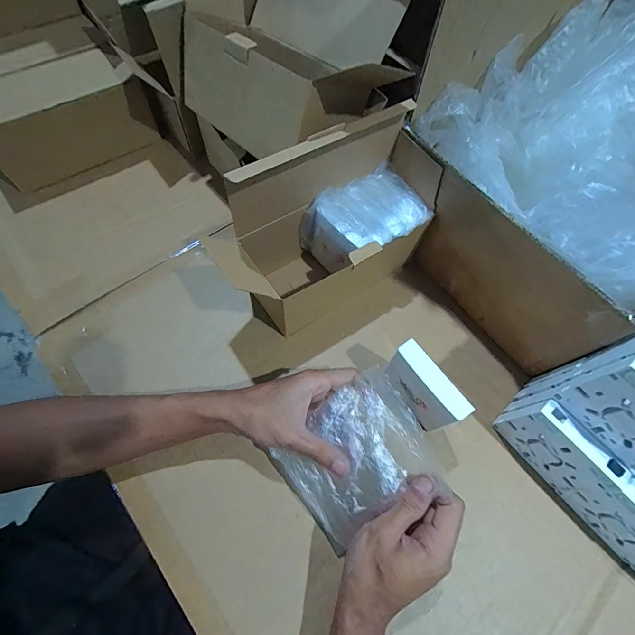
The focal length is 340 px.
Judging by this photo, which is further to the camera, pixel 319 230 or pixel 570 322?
pixel 319 230

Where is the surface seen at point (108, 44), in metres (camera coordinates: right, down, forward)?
(-0.285, -0.372, 0.466)

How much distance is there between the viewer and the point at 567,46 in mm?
349

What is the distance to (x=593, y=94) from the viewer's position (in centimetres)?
34.6

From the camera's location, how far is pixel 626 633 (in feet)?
1.057

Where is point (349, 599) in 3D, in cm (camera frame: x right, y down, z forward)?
(2.5, 22.1, 26.8)

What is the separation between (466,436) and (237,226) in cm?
34.1

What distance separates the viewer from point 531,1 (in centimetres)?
33.1

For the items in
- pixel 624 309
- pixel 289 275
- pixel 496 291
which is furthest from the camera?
pixel 289 275

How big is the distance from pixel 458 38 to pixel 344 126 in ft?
0.429

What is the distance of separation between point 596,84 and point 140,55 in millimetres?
564

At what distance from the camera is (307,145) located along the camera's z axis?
0.308 m

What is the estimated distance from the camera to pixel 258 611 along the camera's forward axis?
308 millimetres

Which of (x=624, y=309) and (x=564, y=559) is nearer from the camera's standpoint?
(x=624, y=309)

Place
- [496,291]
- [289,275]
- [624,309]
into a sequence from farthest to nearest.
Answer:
[289,275], [496,291], [624,309]

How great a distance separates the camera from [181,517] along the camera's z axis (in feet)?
1.073

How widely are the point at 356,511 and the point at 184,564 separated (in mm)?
165

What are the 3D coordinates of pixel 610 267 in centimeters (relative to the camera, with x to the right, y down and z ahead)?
(25.7, -4.4, 30.0)

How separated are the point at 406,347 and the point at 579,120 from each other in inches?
11.27

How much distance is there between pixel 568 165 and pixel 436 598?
43.2 centimetres

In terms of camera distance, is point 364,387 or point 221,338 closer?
point 364,387

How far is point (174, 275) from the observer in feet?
1.474

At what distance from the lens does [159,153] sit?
1.787 feet
